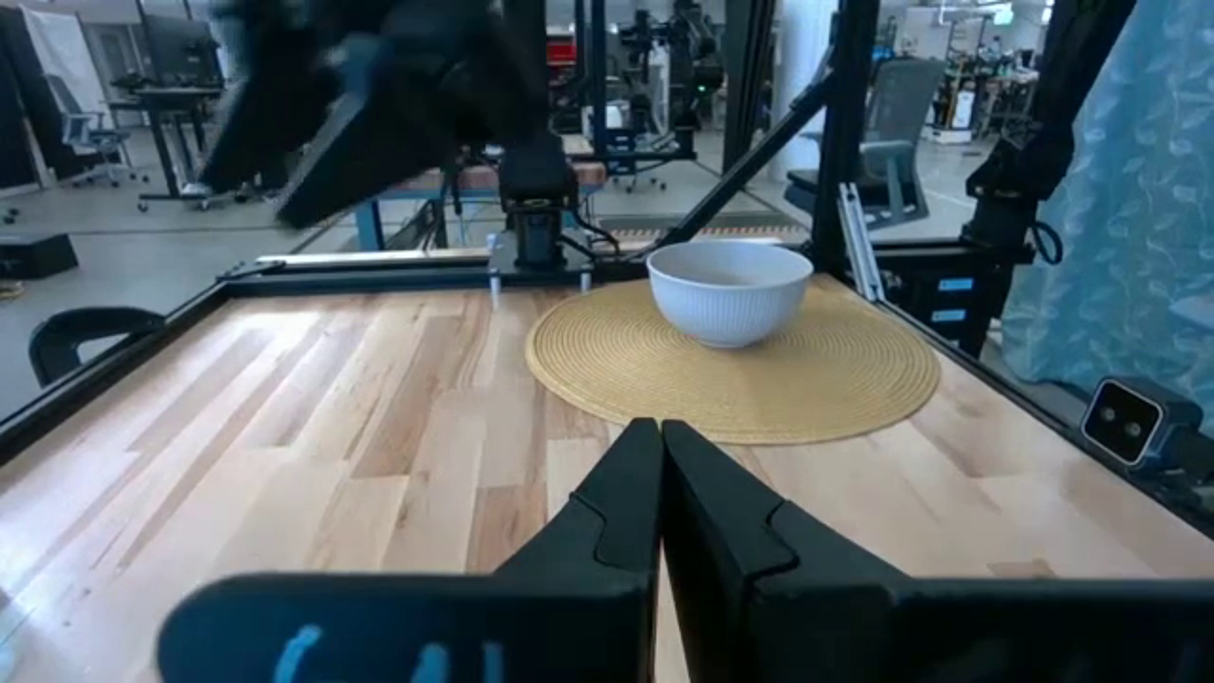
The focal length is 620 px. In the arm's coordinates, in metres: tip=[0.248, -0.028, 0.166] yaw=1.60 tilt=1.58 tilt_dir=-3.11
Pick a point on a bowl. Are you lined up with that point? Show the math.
Bowl: at (731, 291)
Spot straight below the gripper: below the picture
Offset right in the picture: about 0.088 m
Offset up in the picture: about 0.403 m
Picture right, in the arm's axes = (cos(yaw), sin(yaw)) = (cos(1.60), sin(1.60)) = (-0.029, 1.000)
Picture up, in the arm's axes = (-sin(yaw), cos(yaw)) = (-1.000, -0.029)
Move = offset right * picture right + offset up * picture up = 0.088 * (-0.029, 1.000) + 0.403 * (-1.000, -0.029) = (-0.406, 0.076) m
Target = tip + move = (0.248, -0.028) + (-0.406, 0.076) = (-0.158, 0.048) m
Length of the move = sqrt((-0.406)^2 + 0.076^2) = 0.413 m
Lined up (within 0.02 m)? 0.413 >= 0.02, so no
